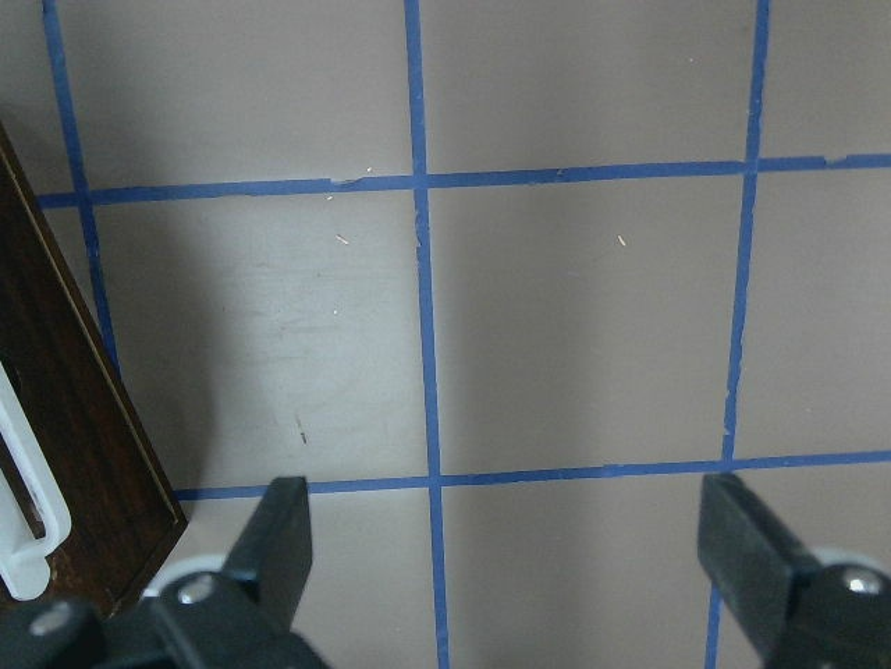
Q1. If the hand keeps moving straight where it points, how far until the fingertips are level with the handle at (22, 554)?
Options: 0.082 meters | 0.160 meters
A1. 0.160 meters

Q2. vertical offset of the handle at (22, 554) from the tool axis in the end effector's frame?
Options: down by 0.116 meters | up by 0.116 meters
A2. down by 0.116 meters

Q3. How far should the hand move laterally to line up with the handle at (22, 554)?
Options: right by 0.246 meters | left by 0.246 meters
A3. left by 0.246 meters

